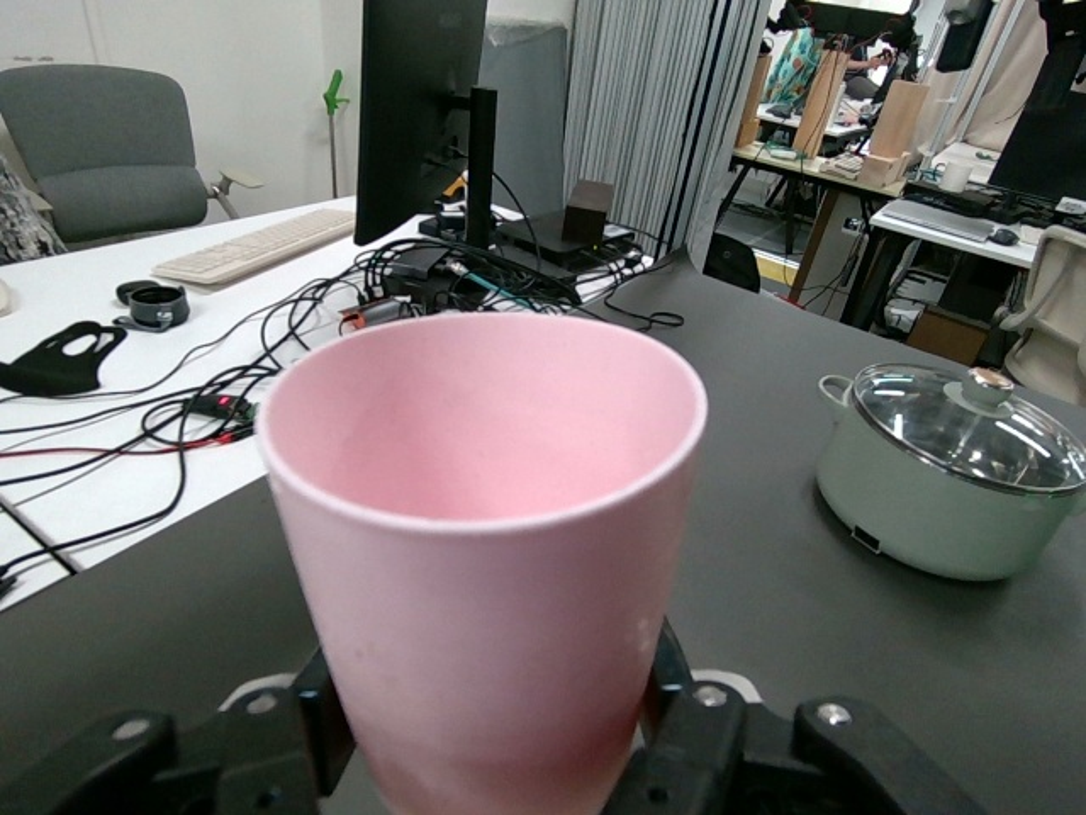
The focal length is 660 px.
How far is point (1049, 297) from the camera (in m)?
1.686
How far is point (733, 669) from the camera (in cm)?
56.3
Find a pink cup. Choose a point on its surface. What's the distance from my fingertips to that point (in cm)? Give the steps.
Where the fingertips would meet: pixel (507, 663), depth ≈ 16.4 cm
Pink cup: pixel (481, 474), depth ≈ 14.7 cm
Ahead = object depth - fingertip depth = 14.7 - 16.4 = -1.7 cm
Right of the fingertips ≈ -0.5 cm
Down from the fingertips ≈ -4.9 cm
Straight-line distance = √(ahead² + right² + down²) = √((-1.7)² + (-0.5)² + (-4.9)²) = 5.2 cm
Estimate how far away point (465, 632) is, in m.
0.085
